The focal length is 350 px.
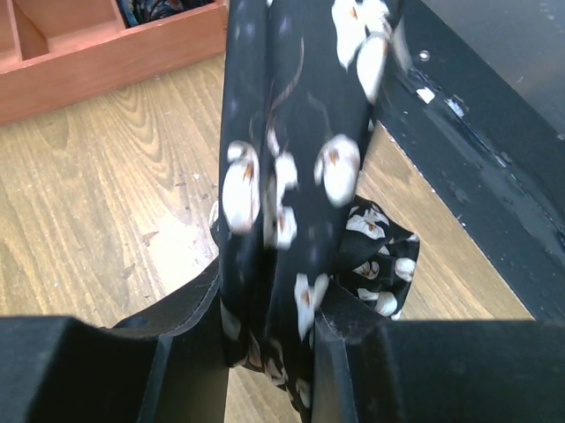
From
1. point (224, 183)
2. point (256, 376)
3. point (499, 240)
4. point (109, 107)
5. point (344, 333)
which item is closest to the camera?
point (344, 333)

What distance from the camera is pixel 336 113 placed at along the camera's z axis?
0.076 meters

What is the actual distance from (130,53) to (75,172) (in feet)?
0.370

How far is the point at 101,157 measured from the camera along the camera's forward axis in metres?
0.295

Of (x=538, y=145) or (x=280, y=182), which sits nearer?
(x=280, y=182)

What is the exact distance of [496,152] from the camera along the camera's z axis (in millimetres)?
286

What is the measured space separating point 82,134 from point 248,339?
28.3 cm

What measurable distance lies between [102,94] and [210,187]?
147 millimetres

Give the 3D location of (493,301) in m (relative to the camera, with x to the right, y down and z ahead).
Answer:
(0.149, 0.062, 0.244)

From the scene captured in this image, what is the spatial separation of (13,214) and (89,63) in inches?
5.50

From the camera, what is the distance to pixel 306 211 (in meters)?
0.080

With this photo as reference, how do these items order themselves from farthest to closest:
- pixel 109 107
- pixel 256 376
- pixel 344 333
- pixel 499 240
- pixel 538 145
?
pixel 109 107, pixel 538 145, pixel 499 240, pixel 256 376, pixel 344 333

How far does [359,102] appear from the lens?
7.5cm

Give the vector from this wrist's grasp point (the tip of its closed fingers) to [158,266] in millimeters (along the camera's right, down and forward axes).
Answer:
(-89, 19, 110)

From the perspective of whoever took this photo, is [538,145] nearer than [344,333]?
No

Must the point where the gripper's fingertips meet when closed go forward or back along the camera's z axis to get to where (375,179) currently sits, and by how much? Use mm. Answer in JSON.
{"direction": "forward", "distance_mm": 133}

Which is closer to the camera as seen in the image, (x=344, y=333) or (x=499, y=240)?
(x=344, y=333)

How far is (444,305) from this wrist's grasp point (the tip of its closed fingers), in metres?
0.160

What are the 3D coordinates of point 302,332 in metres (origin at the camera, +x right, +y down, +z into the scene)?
(0.004, 0.030, 0.088)

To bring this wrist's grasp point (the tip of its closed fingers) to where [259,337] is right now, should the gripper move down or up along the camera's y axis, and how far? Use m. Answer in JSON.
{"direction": "down", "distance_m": 0.018}

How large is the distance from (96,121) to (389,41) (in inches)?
12.06

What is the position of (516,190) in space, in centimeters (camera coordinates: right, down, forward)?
(18.6, -2.0, 27.5)

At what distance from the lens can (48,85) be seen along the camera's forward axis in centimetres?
29.2

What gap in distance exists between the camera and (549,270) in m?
0.251

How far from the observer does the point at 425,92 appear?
31.3 centimetres

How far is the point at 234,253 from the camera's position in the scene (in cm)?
9.1

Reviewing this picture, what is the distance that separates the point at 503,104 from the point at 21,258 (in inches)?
16.56
